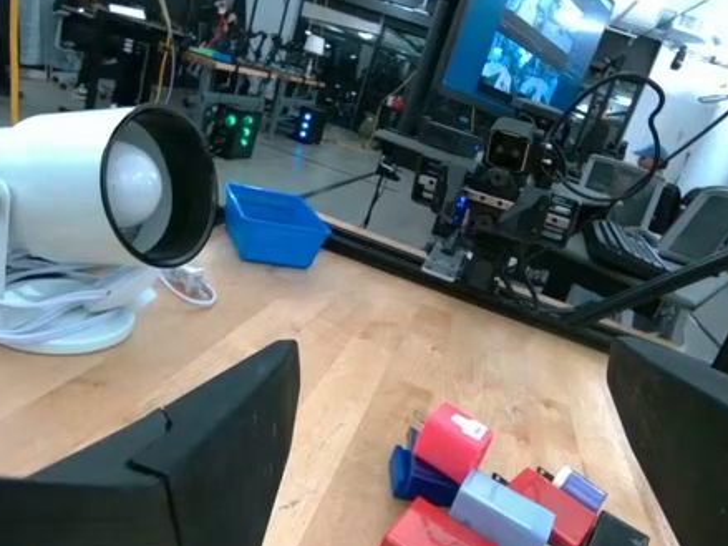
If I pad the canvas so the light blue plug block located at (x=491, y=508) ends up centred, which side needs no padding, left or right? Answer: Left.
If the gripper moved a little to the right in this view, would it get closer to the light blue plug block located at (x=491, y=508)? Answer: Yes.
